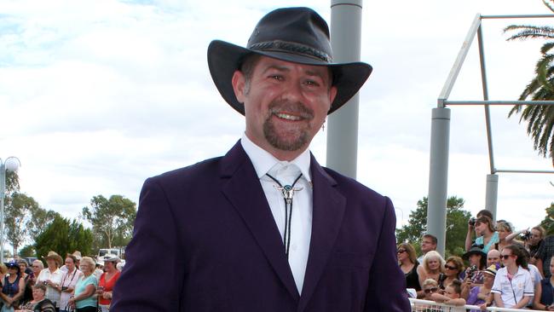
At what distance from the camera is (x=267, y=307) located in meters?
2.15

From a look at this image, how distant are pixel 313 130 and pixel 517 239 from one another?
7943 millimetres

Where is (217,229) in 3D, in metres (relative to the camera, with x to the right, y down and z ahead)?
(-0.18, 0.23, 2.20)

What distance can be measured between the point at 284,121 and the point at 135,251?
0.61 meters

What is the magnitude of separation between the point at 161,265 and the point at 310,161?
664 millimetres

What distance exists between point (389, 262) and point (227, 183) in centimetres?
61

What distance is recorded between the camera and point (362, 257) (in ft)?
7.66

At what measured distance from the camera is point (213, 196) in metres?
2.29

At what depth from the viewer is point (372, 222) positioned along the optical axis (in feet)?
8.07

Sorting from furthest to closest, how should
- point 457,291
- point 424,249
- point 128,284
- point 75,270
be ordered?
point 75,270
point 424,249
point 457,291
point 128,284

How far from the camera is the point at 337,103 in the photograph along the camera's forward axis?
8.99ft

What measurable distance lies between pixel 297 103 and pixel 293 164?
225 millimetres

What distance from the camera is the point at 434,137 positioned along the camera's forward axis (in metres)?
9.54

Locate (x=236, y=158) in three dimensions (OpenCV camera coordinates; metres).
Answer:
(-0.14, 0.01, 2.39)

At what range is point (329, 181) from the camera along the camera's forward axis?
248cm

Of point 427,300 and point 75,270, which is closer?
point 427,300

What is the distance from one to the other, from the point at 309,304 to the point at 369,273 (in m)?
0.30

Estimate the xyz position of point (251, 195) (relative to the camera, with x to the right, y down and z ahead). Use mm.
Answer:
(-81, 127, 2285)

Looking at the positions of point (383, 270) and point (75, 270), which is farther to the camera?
point (75, 270)

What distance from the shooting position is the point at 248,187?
2.31 meters

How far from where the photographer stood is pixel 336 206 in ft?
7.86

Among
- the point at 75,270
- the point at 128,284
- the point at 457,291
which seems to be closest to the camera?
the point at 128,284

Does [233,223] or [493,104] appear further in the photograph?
[493,104]
